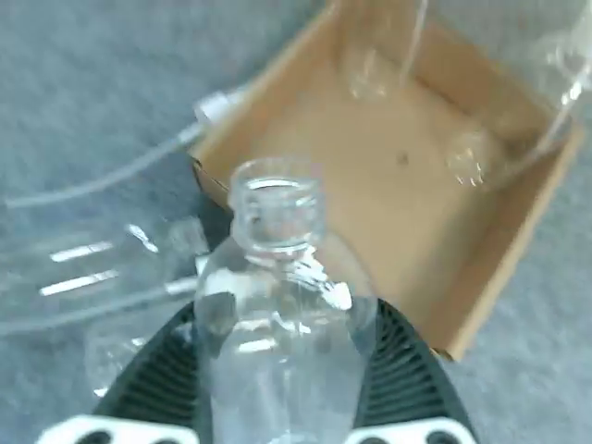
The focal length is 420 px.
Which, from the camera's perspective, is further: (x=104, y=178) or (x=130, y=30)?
(x=130, y=30)

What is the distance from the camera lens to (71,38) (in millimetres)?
253

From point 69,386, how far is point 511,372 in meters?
0.225

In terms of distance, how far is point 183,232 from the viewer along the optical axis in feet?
0.747

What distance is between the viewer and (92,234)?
0.222 metres

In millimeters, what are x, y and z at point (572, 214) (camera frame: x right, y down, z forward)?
(164, -5, 258)

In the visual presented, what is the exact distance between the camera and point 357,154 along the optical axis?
0.252 metres

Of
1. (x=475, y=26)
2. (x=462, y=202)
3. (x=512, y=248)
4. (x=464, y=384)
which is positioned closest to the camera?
(x=512, y=248)

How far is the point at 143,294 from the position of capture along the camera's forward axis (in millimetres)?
216

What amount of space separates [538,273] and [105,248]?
0.243 m

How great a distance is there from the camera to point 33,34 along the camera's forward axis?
0.824 ft

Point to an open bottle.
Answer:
(274, 216)

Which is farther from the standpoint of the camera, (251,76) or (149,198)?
(251,76)

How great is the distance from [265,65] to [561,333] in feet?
0.772

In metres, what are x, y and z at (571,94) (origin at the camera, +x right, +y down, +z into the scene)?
(0.112, -0.054, 0.177)

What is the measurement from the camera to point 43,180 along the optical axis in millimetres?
228

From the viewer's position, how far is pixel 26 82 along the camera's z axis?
24.2 cm

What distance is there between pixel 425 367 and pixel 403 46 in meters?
0.218
